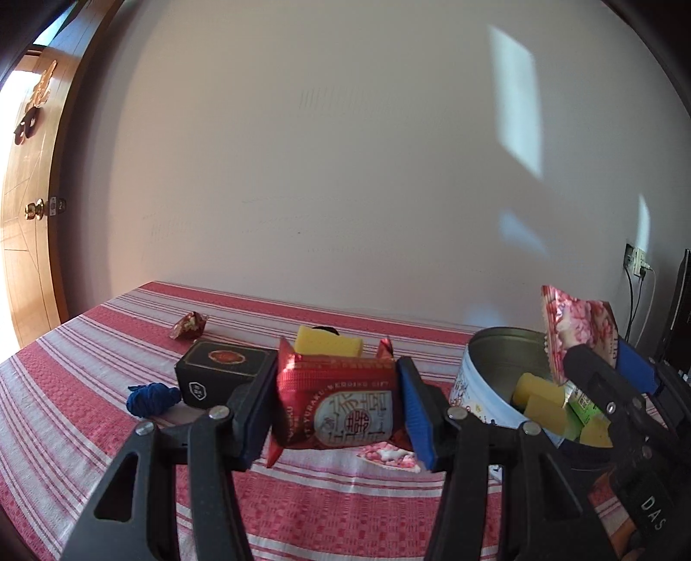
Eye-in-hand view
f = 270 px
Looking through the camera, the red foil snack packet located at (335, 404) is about 9.1 centimeters away.
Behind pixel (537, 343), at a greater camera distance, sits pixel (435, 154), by 12.4 centimeters.
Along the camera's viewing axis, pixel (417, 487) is 15.3 centimeters out.
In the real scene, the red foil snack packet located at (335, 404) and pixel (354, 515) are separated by 11.0 centimeters, point to point.
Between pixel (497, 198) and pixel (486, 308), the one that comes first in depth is pixel (497, 198).
